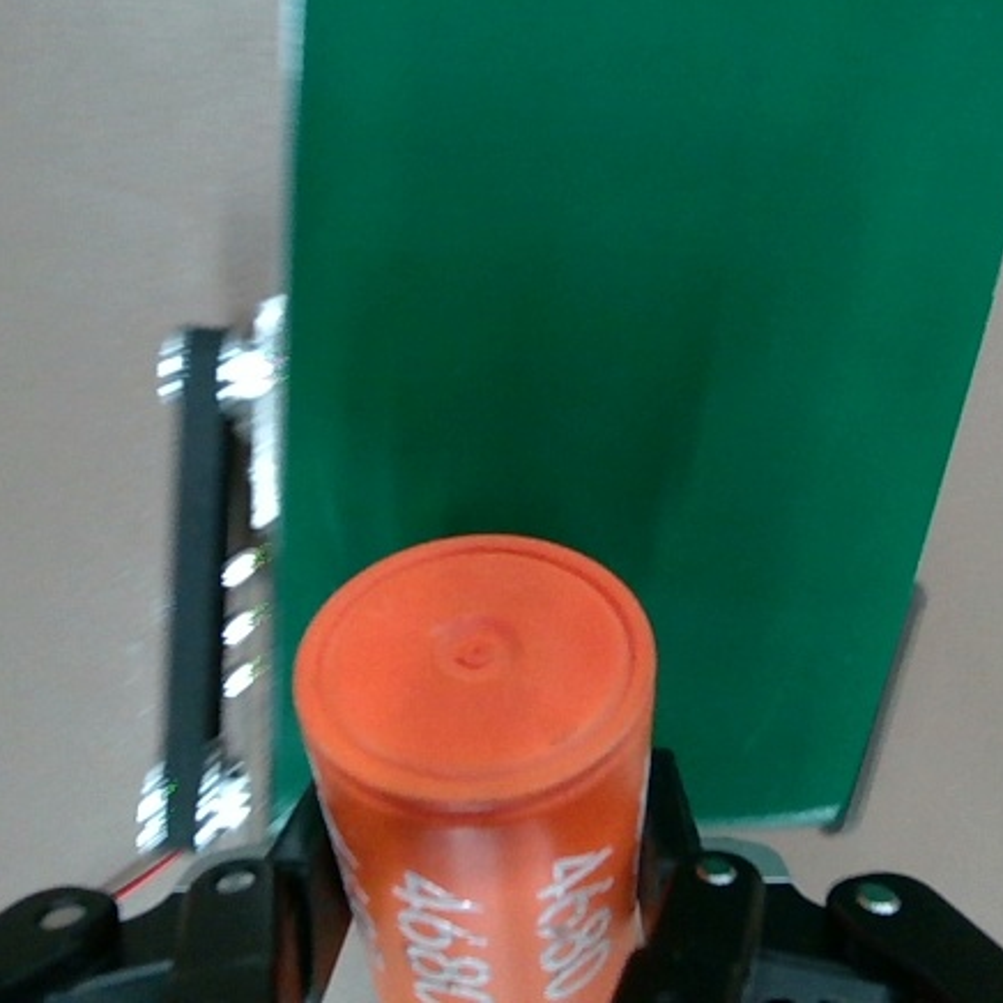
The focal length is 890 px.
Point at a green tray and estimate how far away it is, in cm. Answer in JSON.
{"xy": [659, 175], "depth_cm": 17.2}
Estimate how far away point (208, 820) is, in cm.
21.0
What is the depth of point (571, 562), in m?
0.123
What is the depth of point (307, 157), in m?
0.162
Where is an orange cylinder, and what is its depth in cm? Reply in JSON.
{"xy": [475, 675], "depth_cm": 10.7}
